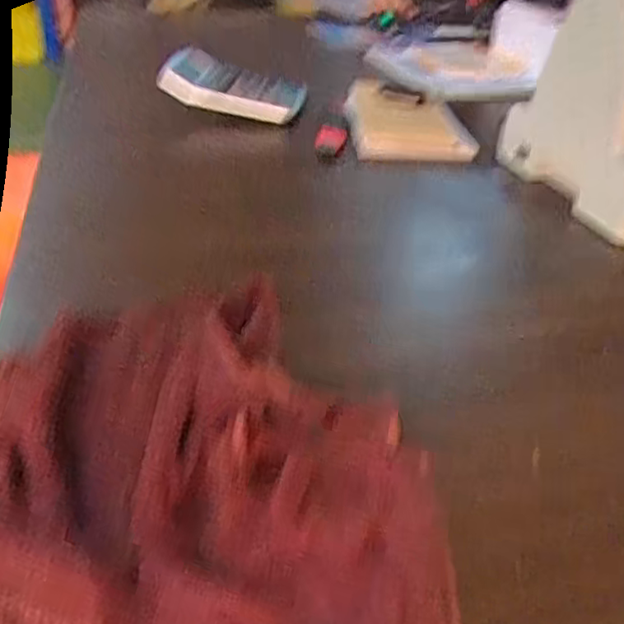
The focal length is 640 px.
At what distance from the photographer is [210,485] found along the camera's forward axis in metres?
0.288

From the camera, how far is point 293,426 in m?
0.324

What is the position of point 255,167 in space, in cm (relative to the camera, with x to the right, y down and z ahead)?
(-7.0, -17.8, 79.5)

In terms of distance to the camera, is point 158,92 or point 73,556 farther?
point 158,92

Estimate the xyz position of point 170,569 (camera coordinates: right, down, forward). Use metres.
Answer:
(-0.056, 0.103, 0.257)

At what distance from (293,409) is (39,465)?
121mm

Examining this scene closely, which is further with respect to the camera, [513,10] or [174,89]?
[513,10]

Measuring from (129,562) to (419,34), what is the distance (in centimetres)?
139.7

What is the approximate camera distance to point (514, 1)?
1.153 meters

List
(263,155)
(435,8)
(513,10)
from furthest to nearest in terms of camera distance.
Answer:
(435,8) → (513,10) → (263,155)

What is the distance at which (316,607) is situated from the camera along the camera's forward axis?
25.1 centimetres

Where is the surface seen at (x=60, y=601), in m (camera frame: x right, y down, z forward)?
(-0.093, 0.108, 0.239)

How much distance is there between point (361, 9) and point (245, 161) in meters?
0.997

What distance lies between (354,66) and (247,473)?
1268 millimetres

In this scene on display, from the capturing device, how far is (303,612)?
0.817 feet

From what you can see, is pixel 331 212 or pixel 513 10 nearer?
pixel 331 212

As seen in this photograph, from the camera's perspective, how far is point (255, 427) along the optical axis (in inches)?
12.46

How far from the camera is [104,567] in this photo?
0.831 ft

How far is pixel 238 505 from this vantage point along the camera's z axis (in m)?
0.283

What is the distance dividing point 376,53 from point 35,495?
4.167 feet

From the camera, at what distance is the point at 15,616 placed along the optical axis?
0.239 metres

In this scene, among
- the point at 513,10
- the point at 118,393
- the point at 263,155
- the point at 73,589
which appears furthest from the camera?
the point at 513,10

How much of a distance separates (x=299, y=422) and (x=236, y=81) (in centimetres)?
68.2
